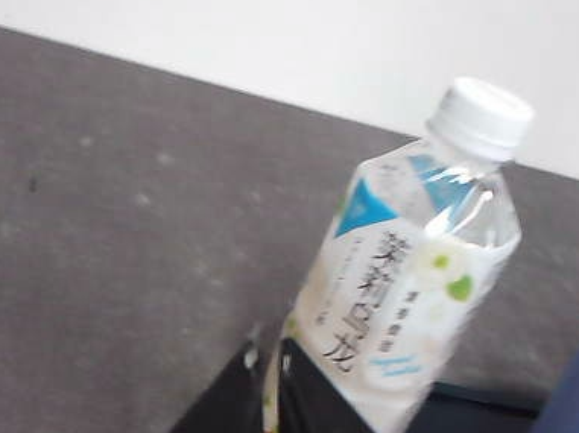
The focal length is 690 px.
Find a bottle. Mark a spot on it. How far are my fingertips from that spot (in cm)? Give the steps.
Where the fingertips would meet: at (276, 361), depth ≈ 12.3 cm
Bottle: at (423, 233), depth ≈ 23.0 cm
Forward = object depth - fingertip depth = 23.0 - 12.3 = 10.7 cm
Right of the fingertips ≈ 5.0 cm
Down from the fingertips ≈ -1.7 cm
Distance = √(forward² + right² + down²) = √(10.7² + 5.0² + (-1.7)²) = 11.9 cm
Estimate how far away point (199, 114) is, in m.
0.674
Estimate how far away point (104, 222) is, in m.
0.474
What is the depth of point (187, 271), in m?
0.460
